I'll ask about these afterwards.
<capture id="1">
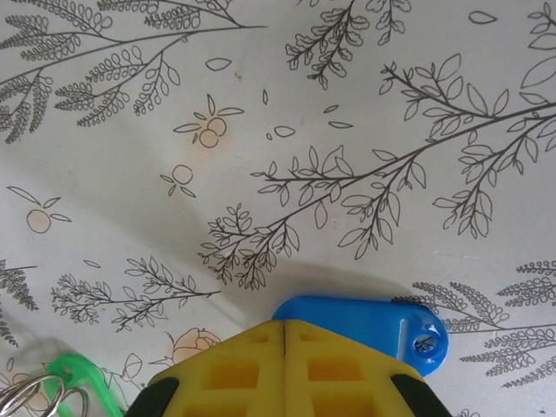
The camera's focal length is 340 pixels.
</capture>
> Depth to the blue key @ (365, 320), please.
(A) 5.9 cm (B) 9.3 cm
(B) 9.3 cm
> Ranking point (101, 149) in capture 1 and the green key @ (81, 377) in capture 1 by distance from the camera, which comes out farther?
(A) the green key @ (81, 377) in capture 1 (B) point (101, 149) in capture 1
(A) the green key @ (81, 377) in capture 1
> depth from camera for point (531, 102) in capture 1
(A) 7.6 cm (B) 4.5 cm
(A) 7.6 cm
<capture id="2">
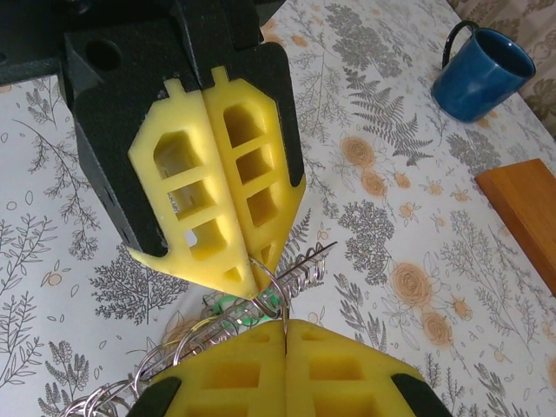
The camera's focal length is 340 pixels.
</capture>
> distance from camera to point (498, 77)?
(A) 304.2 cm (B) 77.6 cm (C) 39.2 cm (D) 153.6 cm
(C) 39.2 cm
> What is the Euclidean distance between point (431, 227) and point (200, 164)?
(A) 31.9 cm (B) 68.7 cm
(A) 31.9 cm
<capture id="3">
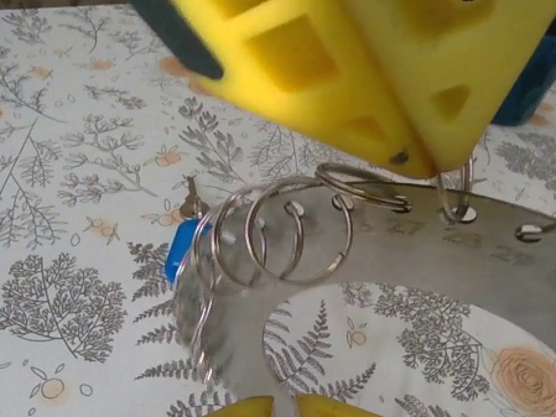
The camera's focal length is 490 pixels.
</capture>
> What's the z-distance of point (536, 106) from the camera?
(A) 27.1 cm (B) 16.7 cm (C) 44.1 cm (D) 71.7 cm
(C) 44.1 cm
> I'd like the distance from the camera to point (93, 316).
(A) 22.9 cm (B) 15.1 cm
(A) 22.9 cm
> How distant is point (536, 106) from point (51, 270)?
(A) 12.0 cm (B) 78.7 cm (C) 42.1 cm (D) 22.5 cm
(C) 42.1 cm
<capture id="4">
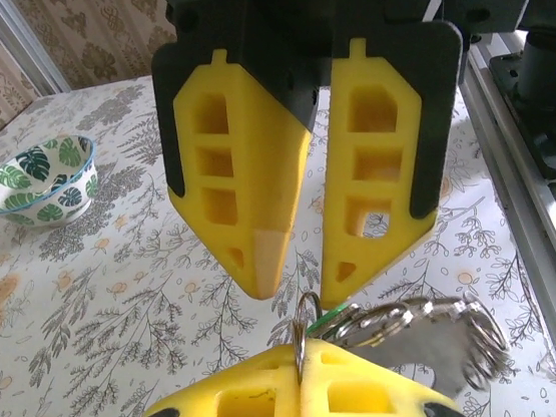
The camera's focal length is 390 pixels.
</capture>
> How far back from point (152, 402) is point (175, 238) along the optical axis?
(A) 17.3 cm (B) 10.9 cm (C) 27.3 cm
(B) 10.9 cm
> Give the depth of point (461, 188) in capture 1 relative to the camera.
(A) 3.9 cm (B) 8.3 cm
(B) 8.3 cm
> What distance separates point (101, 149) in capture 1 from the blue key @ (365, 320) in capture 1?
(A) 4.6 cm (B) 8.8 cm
(B) 8.8 cm
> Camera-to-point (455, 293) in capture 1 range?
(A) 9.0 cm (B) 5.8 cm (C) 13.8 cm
(A) 9.0 cm
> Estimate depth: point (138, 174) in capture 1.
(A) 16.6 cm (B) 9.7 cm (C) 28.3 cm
(B) 9.7 cm
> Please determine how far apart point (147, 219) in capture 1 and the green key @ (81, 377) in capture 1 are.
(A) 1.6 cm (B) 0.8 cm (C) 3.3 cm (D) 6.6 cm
(D) 6.6 cm
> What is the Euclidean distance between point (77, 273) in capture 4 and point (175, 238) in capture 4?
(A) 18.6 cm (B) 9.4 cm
(B) 9.4 cm
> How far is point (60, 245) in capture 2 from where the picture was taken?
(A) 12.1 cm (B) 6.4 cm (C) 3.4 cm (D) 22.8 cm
(D) 22.8 cm
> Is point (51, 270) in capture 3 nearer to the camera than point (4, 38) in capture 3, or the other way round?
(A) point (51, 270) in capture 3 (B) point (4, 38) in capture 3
(A) point (51, 270) in capture 3
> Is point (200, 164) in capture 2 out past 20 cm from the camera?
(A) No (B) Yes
(A) No
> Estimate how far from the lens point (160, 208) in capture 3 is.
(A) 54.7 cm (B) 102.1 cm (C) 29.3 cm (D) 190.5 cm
(C) 29.3 cm
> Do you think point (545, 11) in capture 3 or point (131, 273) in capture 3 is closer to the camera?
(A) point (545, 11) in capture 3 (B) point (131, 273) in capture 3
(A) point (545, 11) in capture 3
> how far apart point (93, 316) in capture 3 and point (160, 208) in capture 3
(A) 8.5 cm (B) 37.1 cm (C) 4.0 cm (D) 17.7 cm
(A) 8.5 cm
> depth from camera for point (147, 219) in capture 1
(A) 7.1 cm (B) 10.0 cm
(B) 10.0 cm
